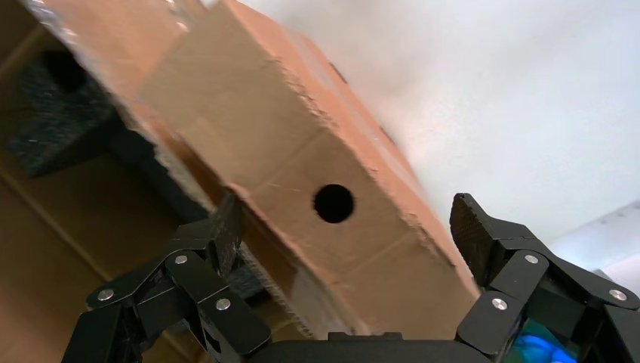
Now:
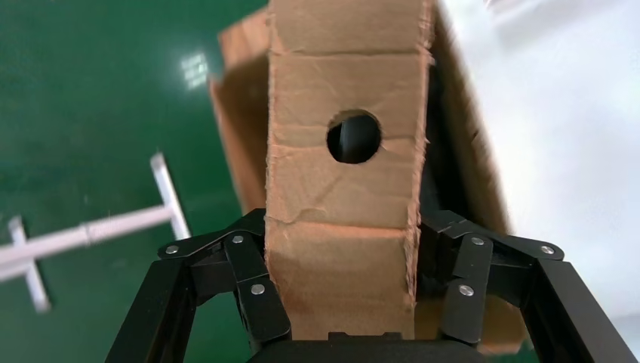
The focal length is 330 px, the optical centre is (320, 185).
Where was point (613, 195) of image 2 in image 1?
[474, 128]
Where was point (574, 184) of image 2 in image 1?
[427, 126]
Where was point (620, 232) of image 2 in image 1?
[492, 169]
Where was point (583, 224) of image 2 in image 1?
[450, 171]
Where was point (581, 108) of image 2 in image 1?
[405, 23]
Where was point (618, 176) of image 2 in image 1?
[474, 103]
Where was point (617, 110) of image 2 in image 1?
[450, 15]
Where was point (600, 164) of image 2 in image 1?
[449, 93]
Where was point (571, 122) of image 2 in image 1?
[399, 46]
